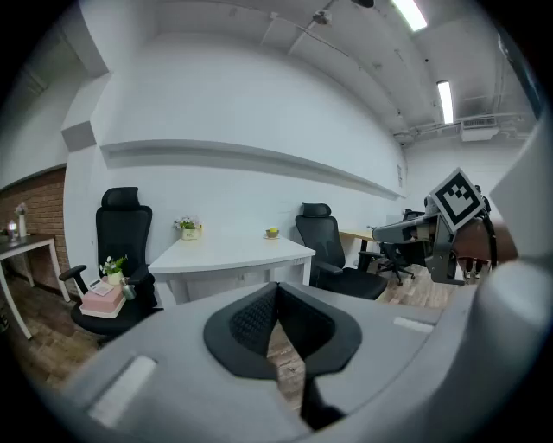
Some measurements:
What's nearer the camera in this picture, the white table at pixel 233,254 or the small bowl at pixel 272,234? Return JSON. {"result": "white table"}
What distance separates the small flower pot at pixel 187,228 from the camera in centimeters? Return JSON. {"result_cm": 83.4}
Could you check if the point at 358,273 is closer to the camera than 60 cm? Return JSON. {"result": false}
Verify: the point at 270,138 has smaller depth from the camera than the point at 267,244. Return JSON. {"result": false}
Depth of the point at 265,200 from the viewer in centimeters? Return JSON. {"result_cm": 120.4}
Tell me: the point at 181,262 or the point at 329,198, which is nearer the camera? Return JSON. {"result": "point at 181,262"}
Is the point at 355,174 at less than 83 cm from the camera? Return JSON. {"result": false}
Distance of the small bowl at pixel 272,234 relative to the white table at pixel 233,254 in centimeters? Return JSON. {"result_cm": 42.9}
